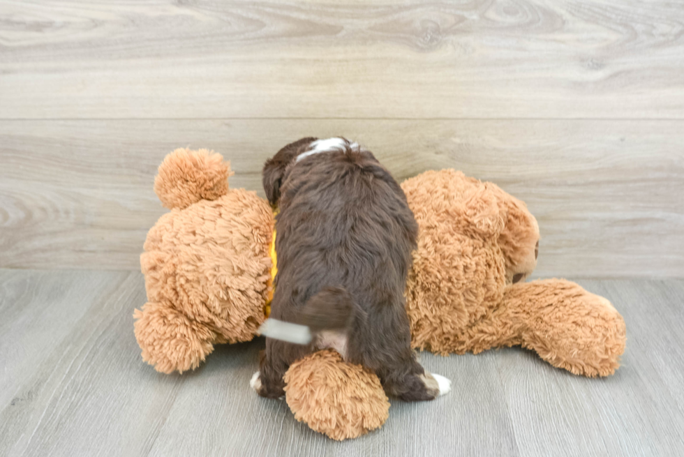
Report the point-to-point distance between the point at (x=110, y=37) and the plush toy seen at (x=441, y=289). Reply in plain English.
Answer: A straight line from the point at (x=110, y=37) to the plush toy seen at (x=441, y=289) would be 47.1 centimetres long.
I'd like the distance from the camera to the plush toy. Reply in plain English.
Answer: The distance from the camera to the plush toy comes out to 67.5 centimetres.
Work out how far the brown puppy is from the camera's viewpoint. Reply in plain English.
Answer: From the viewpoint of this photo, the brown puppy is 59.8 centimetres away.
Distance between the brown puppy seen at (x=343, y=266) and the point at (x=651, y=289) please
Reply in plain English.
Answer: The direct distance between the brown puppy seen at (x=343, y=266) and the point at (x=651, y=289) works out to 46.2 centimetres.
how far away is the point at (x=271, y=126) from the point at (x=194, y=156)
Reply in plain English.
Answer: The distance separating the point at (x=194, y=156) and the point at (x=271, y=126) is roughly 12.2 centimetres.
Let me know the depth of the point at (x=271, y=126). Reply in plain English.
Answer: Relative to the camera, the point at (x=271, y=126) sits at a depth of 78.5 centimetres.
